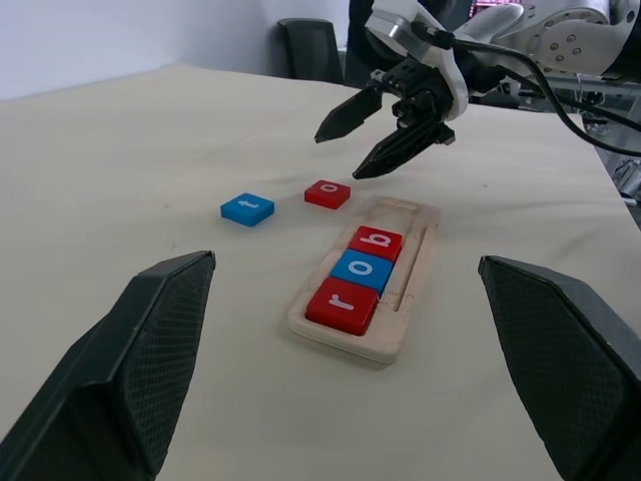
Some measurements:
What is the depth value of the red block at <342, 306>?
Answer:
About 21.5 cm.
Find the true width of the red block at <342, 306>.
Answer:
roughly 3.4 cm
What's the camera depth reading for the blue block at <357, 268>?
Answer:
That's 24.6 cm.
